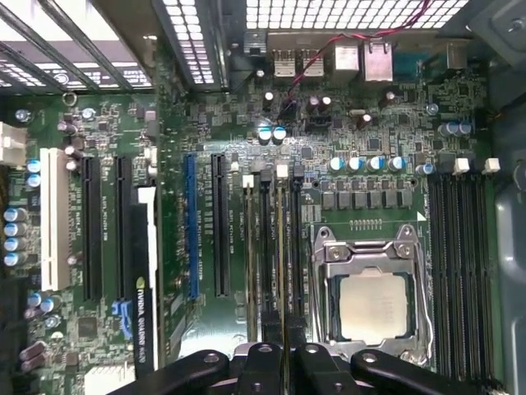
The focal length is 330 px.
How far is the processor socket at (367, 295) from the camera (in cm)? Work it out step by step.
True size ≈ 7.3 cm
Edges: (315, 296), (425, 294)
Size in the image = √((425 - 315)² + (296 - 294)²) = 110 px
Depth = focal length × true size / size in the image = 330 × 7.3 / 110 = 21.9 cm
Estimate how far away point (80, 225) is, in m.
0.206
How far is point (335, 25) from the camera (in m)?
0.178
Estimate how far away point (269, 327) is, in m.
0.145
